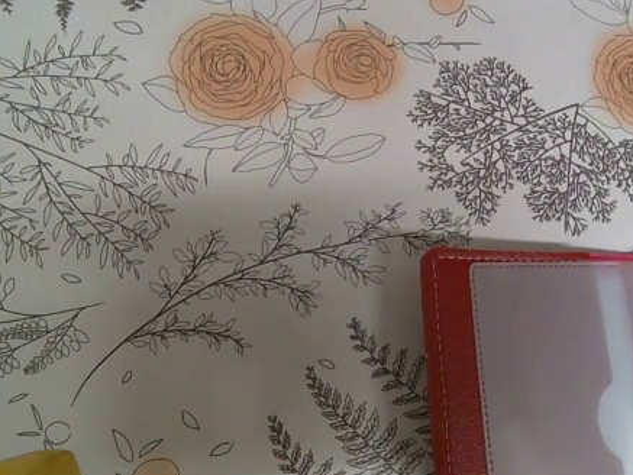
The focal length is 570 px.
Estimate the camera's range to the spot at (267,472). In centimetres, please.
16
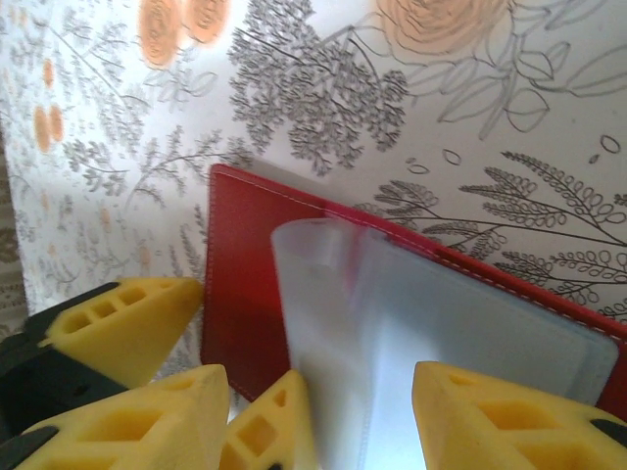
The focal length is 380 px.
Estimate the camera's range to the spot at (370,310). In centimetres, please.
12
